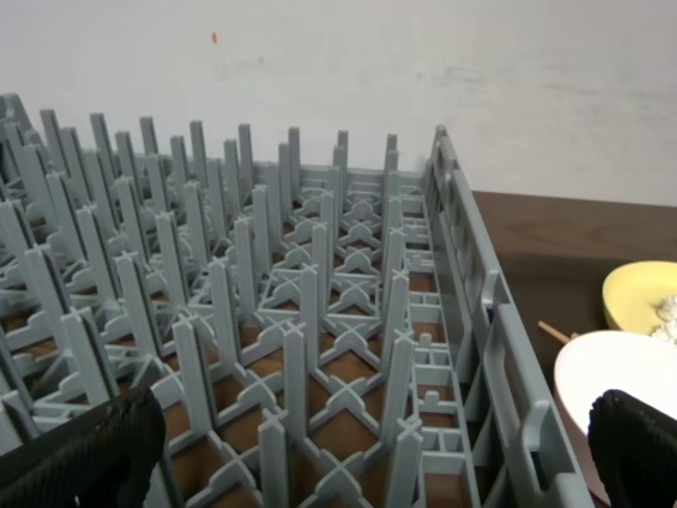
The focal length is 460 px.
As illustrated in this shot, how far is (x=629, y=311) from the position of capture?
0.375 metres

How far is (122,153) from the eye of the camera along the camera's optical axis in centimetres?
46.8

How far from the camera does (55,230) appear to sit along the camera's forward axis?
0.460m

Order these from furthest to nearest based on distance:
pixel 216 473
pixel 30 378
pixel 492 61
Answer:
pixel 492 61 → pixel 30 378 → pixel 216 473

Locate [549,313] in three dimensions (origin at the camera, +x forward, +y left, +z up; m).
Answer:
(0.376, -0.179, -0.051)

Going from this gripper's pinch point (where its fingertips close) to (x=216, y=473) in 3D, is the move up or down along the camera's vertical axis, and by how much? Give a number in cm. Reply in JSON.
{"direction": "down", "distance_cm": 7.6}

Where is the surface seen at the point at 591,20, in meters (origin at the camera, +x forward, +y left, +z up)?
(0.488, -0.282, 0.261)

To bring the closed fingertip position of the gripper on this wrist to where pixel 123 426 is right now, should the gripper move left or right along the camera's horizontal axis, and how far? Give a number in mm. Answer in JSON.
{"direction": "left", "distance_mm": 45}

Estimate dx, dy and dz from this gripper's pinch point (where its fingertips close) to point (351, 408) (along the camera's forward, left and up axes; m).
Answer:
(0.186, -0.003, -0.061)

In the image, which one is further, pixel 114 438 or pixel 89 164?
pixel 89 164

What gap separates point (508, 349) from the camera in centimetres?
21.3

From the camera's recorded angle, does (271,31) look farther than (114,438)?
Yes

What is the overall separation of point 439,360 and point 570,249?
0.253m

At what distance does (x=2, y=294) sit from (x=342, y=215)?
295 mm

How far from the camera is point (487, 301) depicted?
0.263m

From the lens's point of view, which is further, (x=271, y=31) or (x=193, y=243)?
(x=271, y=31)

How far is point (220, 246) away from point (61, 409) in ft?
0.641

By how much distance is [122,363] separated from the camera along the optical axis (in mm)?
308

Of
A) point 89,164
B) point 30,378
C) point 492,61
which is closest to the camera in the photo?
point 30,378

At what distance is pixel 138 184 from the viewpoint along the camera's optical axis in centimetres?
53.4

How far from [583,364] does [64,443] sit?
0.291 meters

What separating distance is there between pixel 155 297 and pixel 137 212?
0.232 ft

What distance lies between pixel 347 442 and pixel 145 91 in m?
0.499

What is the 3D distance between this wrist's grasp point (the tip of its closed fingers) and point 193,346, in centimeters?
15.4

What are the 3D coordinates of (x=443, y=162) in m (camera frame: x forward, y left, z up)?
(0.461, -0.108, 0.093)

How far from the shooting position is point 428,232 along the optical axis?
46.4 cm

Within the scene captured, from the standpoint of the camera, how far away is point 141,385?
0.293 m
